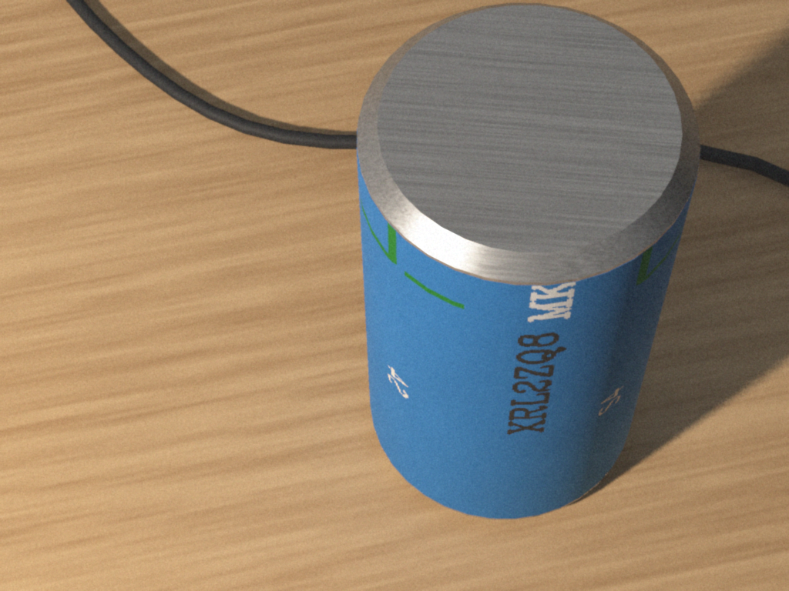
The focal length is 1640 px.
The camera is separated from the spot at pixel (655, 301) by 33.2 centimeters.
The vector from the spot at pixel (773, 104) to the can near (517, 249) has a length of 19.2 centimeters.
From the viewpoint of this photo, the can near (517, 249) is 29.7 centimeters away.
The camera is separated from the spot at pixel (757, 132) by 45.9 centimeters.
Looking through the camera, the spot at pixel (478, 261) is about 29.9 centimeters away.
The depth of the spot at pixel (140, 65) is 46.8 centimeters.
